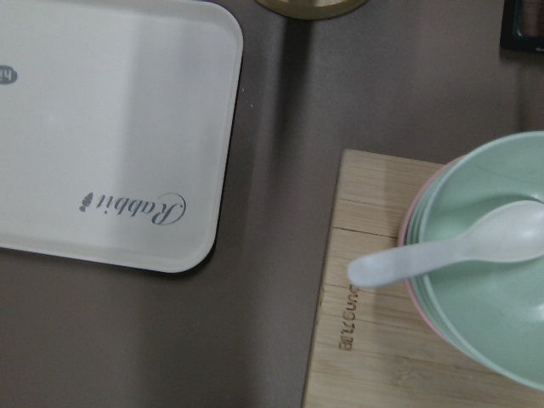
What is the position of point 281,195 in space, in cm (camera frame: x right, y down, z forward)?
(0.7, -0.6, 32.2)

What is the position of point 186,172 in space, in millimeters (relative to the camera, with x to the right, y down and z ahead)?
(-71, -25, 325)

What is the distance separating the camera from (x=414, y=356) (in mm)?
304

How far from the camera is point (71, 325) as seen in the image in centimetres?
31.9

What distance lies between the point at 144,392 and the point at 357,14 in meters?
0.36

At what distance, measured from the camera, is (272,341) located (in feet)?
1.03

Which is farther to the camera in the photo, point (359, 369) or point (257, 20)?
point (257, 20)

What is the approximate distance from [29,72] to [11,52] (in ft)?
0.08

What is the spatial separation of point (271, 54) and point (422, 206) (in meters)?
0.19

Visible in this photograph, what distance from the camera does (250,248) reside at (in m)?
0.32

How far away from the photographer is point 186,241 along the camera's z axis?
1.053 feet

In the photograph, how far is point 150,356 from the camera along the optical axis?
316 mm

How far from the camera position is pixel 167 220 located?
323mm

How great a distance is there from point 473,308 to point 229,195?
19.3cm

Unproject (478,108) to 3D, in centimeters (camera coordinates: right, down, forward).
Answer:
(16.9, -7.8, 32.3)

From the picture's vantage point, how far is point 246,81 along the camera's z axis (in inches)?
12.97

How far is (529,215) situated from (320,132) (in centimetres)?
16.0

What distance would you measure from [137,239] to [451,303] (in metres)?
0.24

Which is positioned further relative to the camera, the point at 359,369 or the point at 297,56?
the point at 297,56

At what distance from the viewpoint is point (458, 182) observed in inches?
9.27
